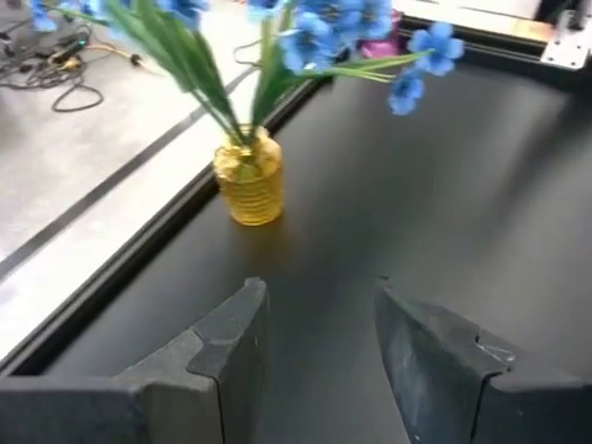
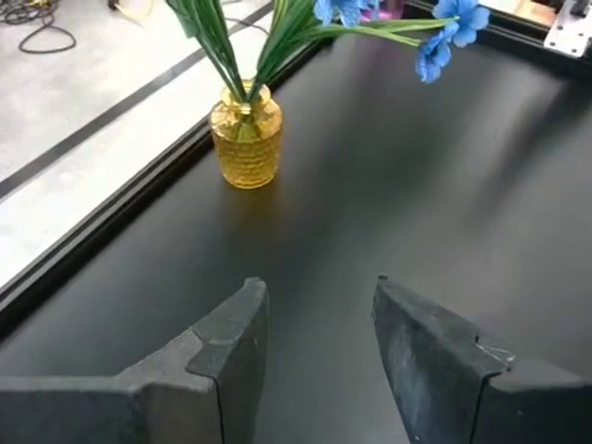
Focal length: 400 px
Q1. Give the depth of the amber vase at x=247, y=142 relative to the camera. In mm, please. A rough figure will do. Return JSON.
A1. {"value_mm": 379}

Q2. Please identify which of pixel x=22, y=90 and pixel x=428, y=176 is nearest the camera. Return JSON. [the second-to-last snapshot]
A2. {"value": "pixel x=428, y=176"}

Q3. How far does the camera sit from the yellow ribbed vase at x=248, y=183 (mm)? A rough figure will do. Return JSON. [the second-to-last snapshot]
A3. {"value_mm": 402}

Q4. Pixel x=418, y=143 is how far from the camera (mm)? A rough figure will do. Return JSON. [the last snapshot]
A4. {"value_mm": 485}

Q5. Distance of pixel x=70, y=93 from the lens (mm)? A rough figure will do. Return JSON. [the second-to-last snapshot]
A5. {"value_mm": 2226}

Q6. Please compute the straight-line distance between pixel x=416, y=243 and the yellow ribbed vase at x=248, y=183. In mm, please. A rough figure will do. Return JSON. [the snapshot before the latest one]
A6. {"value_mm": 185}

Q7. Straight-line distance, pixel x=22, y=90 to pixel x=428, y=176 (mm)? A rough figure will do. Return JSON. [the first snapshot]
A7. {"value_mm": 2603}

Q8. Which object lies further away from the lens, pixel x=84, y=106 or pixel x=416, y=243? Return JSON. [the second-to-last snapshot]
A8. {"value": "pixel x=84, y=106"}

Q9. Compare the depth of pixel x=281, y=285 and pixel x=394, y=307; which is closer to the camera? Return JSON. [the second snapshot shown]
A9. {"value": "pixel x=394, y=307"}

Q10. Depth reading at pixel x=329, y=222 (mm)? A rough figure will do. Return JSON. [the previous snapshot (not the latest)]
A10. {"value_mm": 446}

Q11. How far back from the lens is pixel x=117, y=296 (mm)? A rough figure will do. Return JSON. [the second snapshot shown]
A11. {"value_mm": 352}

